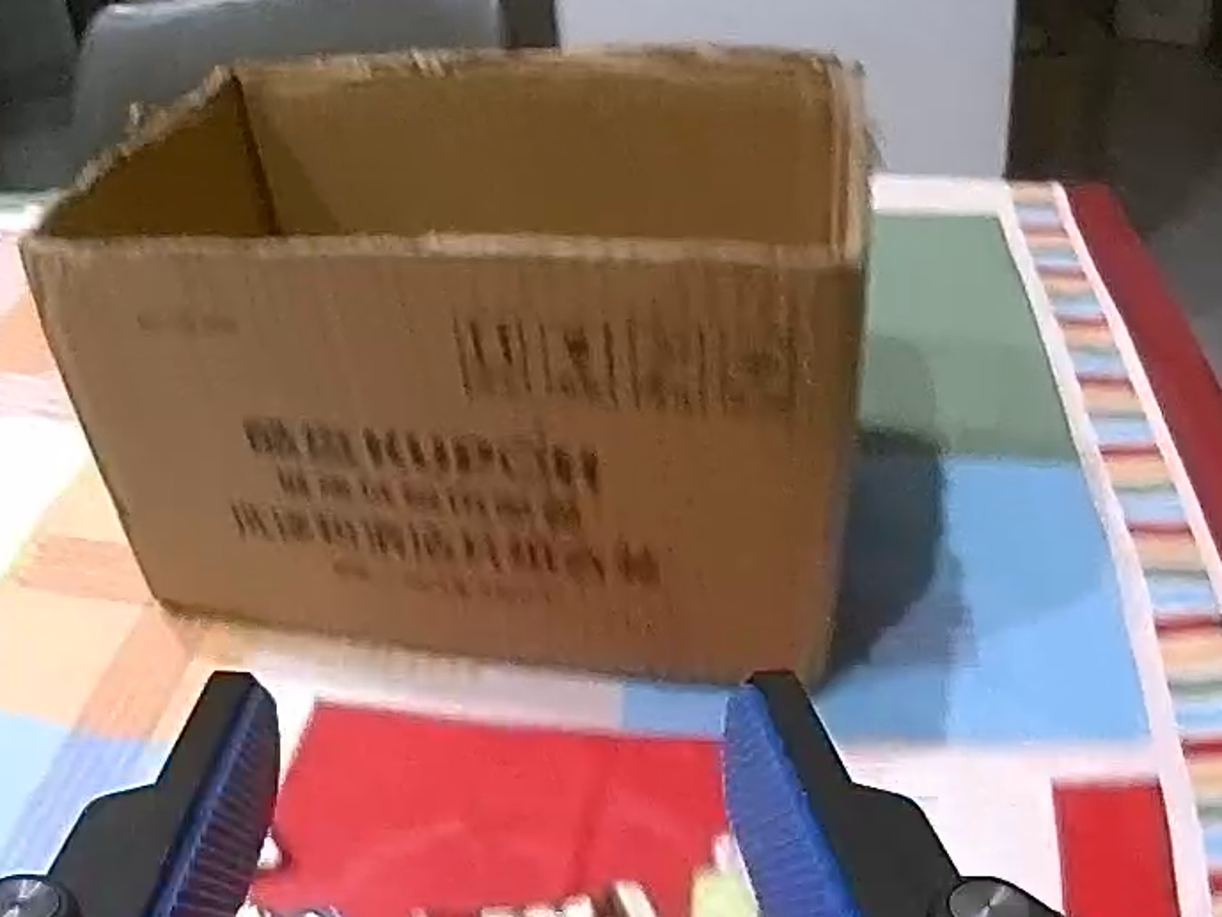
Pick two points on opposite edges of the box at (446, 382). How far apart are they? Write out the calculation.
Physical size ≈ 20.6 cm
Opposite edges: (446, 55), (446, 650)
Size in the image = 650 - 55 = 595 px
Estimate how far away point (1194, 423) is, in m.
0.39
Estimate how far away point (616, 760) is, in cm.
30.9
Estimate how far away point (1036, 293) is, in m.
0.49
